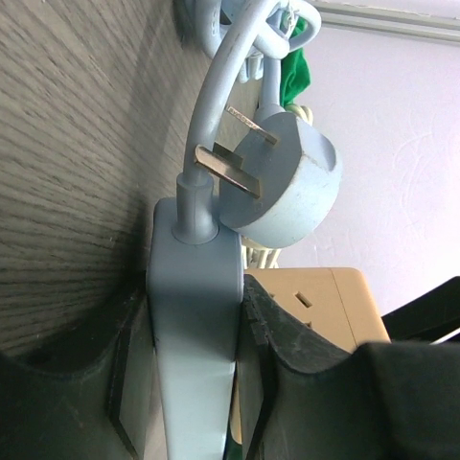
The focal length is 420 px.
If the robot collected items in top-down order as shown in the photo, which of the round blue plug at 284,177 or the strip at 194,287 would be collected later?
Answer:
the strip
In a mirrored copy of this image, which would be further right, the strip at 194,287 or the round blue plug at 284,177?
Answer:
the strip
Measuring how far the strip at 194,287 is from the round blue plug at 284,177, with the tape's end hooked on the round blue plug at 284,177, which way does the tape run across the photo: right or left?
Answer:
left
